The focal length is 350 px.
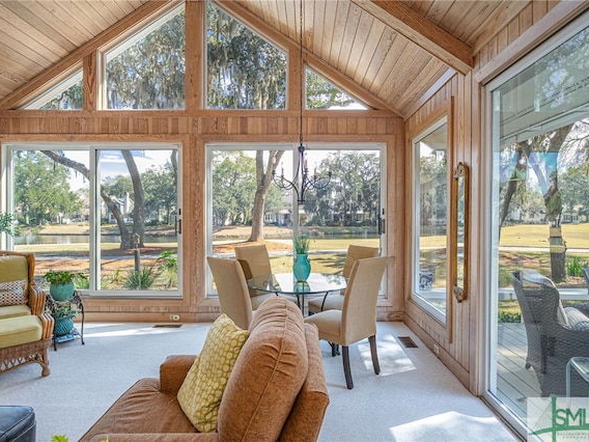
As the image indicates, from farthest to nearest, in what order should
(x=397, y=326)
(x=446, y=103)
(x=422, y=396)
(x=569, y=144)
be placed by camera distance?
(x=397, y=326) > (x=446, y=103) > (x=422, y=396) > (x=569, y=144)

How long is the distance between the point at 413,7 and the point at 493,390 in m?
2.90

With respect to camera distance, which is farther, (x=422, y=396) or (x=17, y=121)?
(x=17, y=121)

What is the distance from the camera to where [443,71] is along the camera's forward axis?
3.19 meters

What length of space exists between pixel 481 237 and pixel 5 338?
3.83 m

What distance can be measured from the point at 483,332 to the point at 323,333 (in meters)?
1.24

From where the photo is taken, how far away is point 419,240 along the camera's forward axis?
417 centimetres

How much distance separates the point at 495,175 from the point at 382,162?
2.16 m

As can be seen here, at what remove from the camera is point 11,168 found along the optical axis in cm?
473

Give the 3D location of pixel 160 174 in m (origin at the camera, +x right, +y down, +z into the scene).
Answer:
(-1.76, -0.61, 4.66)

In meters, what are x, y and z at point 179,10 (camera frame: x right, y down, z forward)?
(-1.49, -2.74, 4.63)

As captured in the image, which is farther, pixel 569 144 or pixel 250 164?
pixel 250 164

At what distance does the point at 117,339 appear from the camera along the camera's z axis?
391 cm

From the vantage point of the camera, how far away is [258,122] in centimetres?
455

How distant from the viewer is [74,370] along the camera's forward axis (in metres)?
3.14

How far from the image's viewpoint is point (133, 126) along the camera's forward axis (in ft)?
15.0

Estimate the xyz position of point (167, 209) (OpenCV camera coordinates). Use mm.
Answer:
(-1660, -156, 4646)

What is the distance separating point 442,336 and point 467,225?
118cm

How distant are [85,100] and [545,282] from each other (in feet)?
17.1

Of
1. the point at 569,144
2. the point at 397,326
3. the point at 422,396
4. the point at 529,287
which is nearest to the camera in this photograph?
the point at 569,144

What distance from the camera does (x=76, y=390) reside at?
2.78 m

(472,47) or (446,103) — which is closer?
(472,47)

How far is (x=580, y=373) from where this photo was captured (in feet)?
5.68
